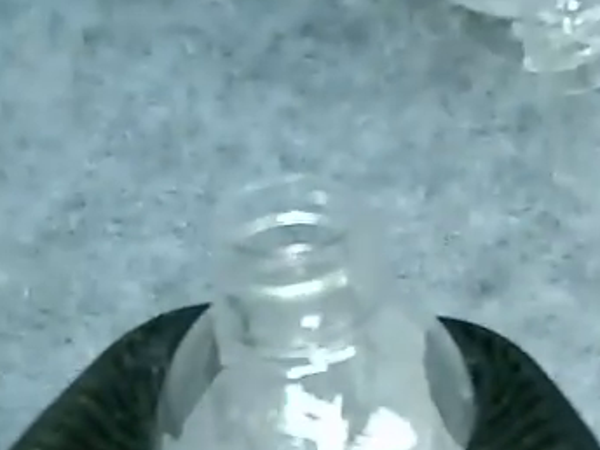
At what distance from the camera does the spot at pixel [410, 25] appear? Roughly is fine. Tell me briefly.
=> Estimated at 6 inches.
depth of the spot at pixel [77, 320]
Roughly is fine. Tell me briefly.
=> Looks like 7 inches.
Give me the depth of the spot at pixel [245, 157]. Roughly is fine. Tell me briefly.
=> 6 inches or so.
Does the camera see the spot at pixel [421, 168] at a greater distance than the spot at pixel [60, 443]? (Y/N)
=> Y
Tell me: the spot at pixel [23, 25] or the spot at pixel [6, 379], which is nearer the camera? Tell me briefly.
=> the spot at pixel [23, 25]
